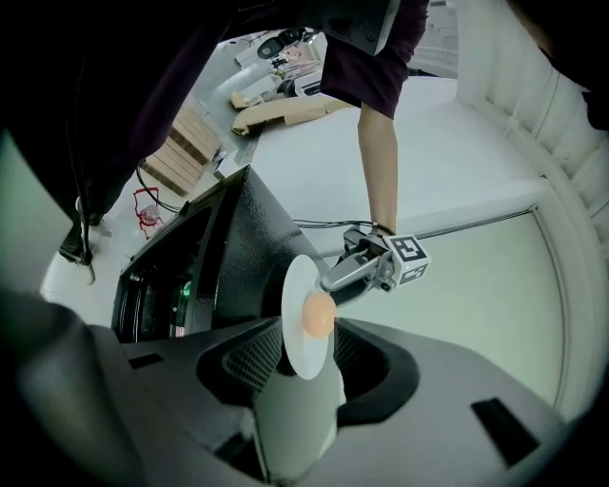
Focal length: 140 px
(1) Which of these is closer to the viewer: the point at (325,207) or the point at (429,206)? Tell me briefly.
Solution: It's the point at (429,206).
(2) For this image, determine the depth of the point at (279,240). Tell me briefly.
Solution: Its depth is about 16.3 cm.
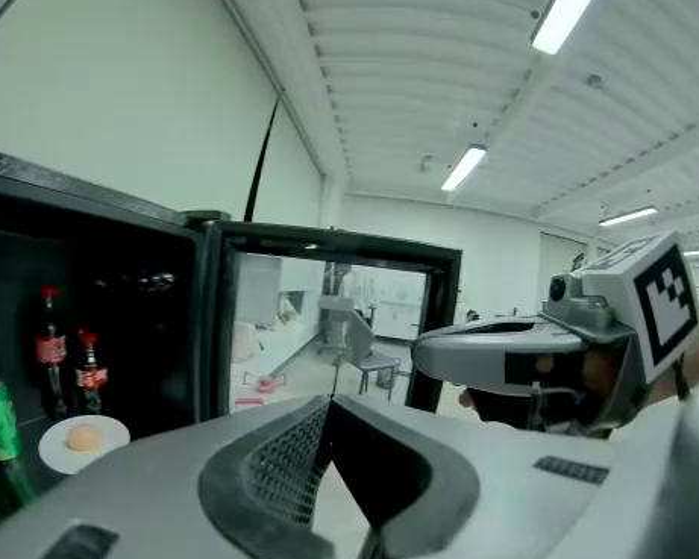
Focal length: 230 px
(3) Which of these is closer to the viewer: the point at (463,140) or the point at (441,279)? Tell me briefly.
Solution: It's the point at (441,279).
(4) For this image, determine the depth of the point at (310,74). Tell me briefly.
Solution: Its depth is about 163.1 cm.
